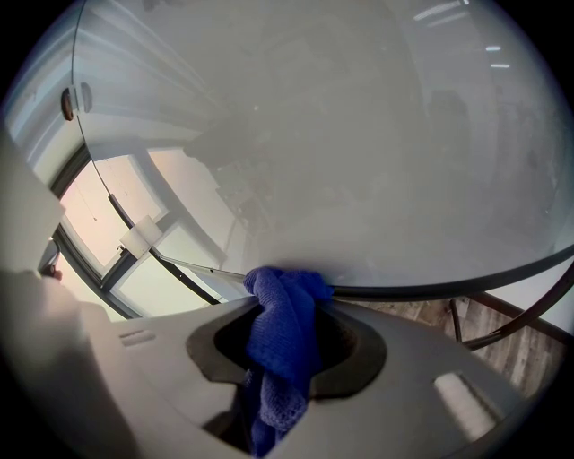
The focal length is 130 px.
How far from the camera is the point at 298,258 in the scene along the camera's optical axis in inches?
3.90

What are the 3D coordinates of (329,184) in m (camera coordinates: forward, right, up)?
(0.063, 0.021, 0.022)

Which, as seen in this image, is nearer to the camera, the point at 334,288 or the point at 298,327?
the point at 298,327

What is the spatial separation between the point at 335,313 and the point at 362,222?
0.057 m

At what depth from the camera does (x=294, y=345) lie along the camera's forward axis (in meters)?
0.064

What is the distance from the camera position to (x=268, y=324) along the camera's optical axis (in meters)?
0.069

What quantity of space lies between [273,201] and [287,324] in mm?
75

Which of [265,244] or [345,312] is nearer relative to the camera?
[345,312]

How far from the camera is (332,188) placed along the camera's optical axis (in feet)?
0.210

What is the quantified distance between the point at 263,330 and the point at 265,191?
8.3 centimetres

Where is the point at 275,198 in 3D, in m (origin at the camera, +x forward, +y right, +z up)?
(0.080, -0.007, 0.018)

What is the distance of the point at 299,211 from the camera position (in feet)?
0.254

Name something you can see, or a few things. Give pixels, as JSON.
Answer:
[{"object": "big white whiteboard", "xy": [359, 134]}]

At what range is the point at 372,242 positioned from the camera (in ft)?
0.228

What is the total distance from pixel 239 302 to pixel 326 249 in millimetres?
75

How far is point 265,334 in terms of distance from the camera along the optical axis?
0.212 feet

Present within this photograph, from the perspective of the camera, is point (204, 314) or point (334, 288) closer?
point (204, 314)

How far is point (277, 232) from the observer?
9.3 centimetres
